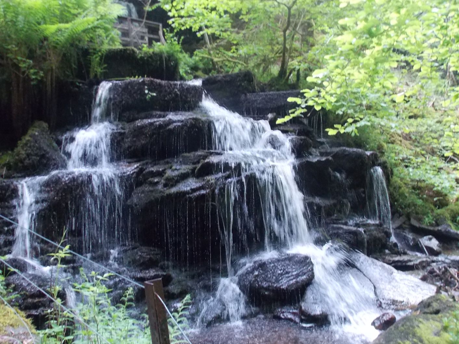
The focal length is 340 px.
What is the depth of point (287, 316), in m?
4.82
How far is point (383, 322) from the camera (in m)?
4.48
